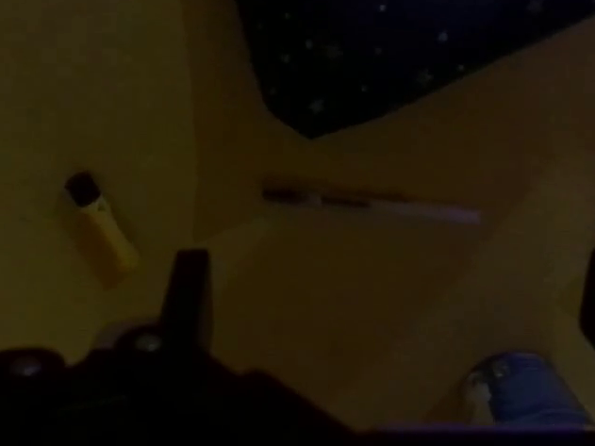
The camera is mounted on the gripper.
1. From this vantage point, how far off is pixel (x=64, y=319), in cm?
Close to 46.4 centimeters.
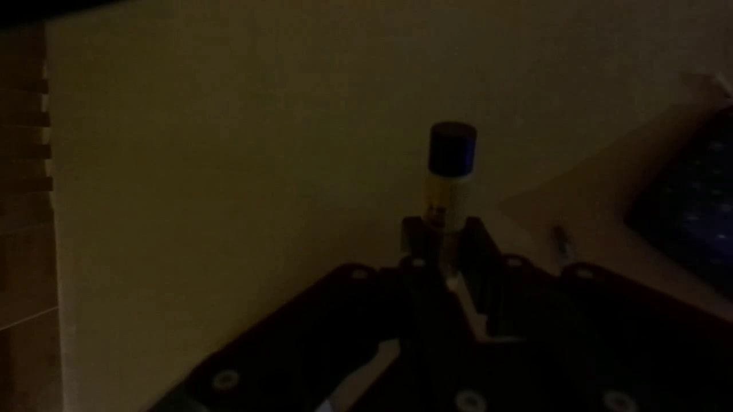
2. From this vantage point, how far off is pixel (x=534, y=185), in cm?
Close to 37.8 centimeters.
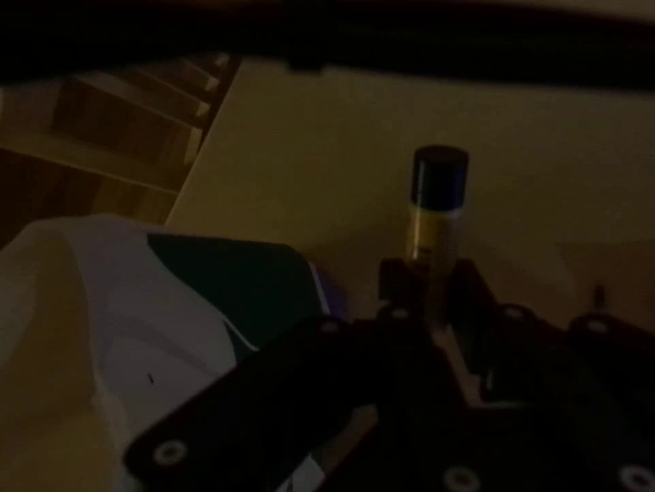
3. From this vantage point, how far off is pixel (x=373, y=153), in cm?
Close to 56.7 centimeters.
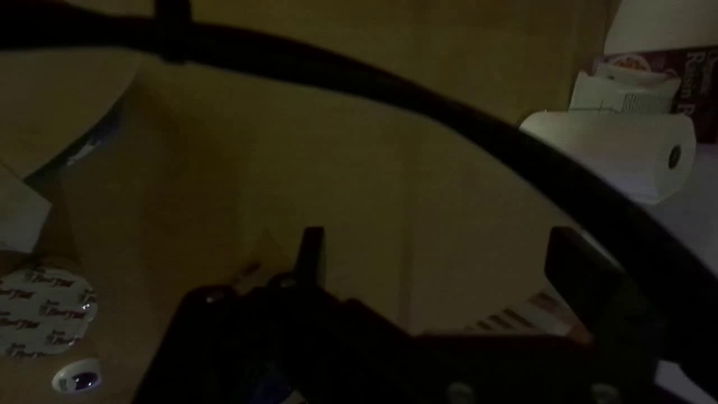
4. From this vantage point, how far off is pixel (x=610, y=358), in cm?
Close to 7.9 centimeters.
